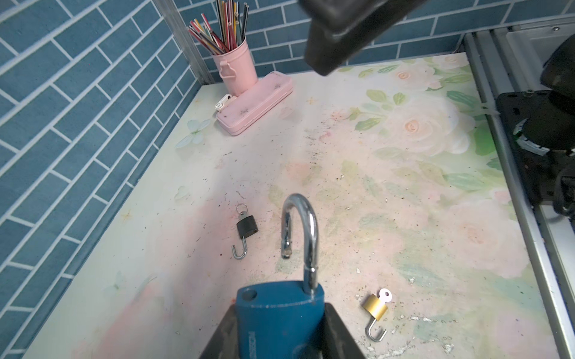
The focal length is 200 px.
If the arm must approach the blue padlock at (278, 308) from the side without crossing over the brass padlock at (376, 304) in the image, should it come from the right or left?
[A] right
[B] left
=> [B] left
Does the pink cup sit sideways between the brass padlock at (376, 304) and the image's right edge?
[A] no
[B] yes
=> [A] no
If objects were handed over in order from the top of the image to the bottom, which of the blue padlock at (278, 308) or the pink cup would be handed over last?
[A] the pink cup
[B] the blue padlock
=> [B] the blue padlock
